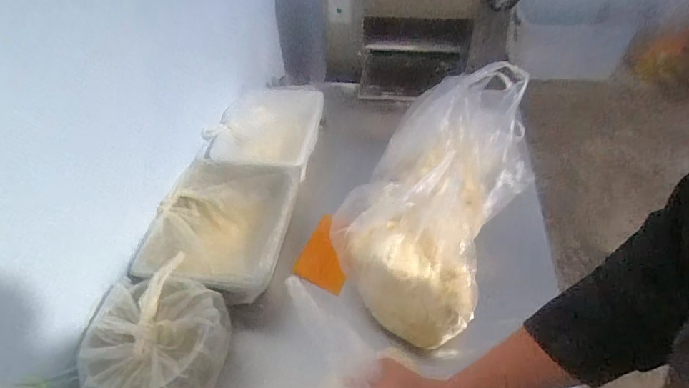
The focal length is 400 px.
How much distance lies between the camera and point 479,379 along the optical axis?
0.462m

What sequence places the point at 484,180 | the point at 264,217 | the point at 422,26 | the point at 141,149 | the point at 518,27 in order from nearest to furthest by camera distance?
the point at 484,180, the point at 264,217, the point at 141,149, the point at 422,26, the point at 518,27

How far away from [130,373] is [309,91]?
773mm

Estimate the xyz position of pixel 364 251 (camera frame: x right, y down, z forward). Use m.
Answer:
(0.035, 0.101, 0.708)

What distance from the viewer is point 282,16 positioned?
3.459 ft

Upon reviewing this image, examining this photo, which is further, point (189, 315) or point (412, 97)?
point (412, 97)

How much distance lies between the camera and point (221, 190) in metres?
0.888

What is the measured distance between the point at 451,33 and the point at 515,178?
0.636m

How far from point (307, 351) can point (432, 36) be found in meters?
0.946

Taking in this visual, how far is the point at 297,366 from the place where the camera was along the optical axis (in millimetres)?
751

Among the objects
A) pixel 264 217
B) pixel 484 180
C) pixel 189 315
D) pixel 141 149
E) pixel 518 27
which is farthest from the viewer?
pixel 518 27

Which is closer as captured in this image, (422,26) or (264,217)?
(264,217)

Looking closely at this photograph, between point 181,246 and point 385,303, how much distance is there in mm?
414

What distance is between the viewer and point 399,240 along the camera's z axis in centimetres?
69.0

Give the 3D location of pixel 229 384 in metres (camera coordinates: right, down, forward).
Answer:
(-0.199, 0.328, 0.697)

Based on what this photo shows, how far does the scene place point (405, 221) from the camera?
69.8cm

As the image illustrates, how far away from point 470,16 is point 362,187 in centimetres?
73.0

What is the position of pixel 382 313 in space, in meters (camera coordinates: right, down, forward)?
(0.067, 0.212, 0.718)

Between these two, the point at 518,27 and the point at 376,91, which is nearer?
the point at 376,91

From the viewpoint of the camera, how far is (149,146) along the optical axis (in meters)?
1.042

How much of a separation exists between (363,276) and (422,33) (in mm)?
798

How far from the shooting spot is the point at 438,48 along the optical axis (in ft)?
4.165

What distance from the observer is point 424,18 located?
1132mm
